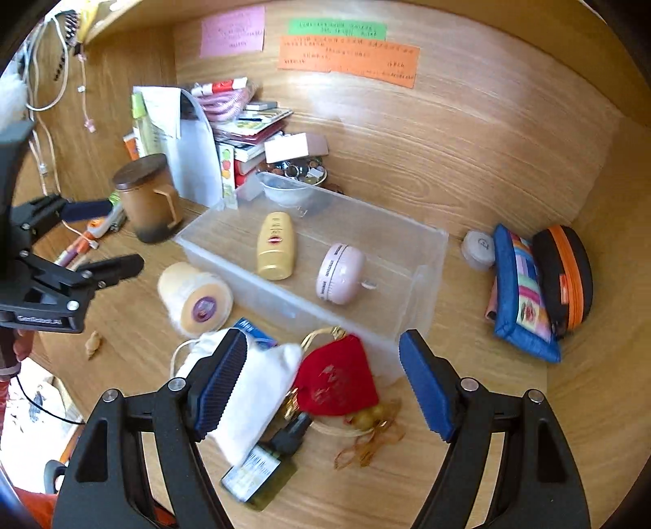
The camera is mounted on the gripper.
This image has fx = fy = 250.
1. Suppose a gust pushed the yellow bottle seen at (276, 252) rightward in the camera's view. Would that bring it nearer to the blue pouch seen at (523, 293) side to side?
Yes
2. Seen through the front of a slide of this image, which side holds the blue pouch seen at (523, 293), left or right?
Right
